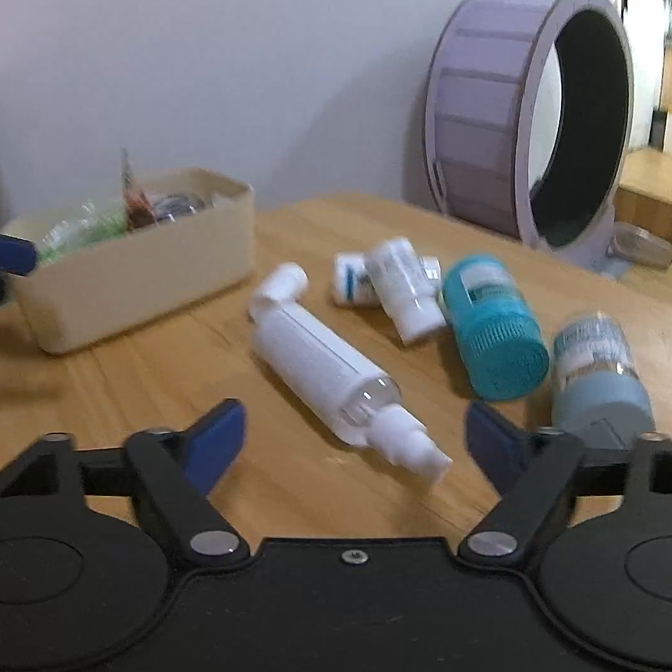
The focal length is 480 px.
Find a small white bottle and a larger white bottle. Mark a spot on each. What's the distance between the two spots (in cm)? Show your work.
Small white bottle: at (396, 272), depth ≈ 28.7 cm
Larger white bottle: at (347, 390), depth ≈ 21.0 cm
Offset across the image ≈ 6.3 cm
Depth offset = 28.7 − 21.0 = 7.7 cm
Straight-line distance = √(offset across the image² + depth offset²) = √(6.3² + 7.7²) = 9.9 cm
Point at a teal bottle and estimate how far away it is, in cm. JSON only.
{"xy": [498, 335], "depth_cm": 23.4}
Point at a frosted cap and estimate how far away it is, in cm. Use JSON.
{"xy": [286, 281], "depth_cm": 32.1}
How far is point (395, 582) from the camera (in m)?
0.051
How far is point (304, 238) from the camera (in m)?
0.446
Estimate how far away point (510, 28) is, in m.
0.936
